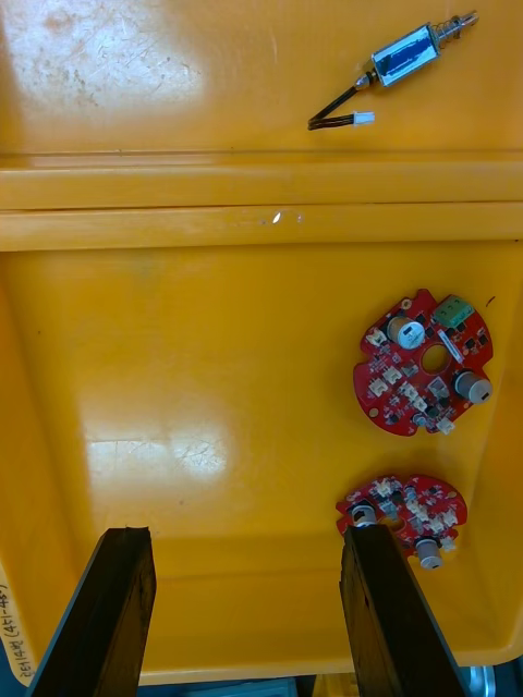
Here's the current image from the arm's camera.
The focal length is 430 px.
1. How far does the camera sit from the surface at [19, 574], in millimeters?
259 millimetres or so.
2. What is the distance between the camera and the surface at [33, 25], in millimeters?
Roughly 195 millimetres.
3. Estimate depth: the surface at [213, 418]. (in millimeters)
Estimated at 279 millimetres.
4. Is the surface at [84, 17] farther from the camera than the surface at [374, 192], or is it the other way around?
Probably the surface at [84, 17].
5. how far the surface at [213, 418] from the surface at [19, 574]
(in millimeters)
The distance is about 151 millimetres.
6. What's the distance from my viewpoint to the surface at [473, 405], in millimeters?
I'd estimate 282 millimetres.
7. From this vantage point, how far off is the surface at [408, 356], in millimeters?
About 255 millimetres.
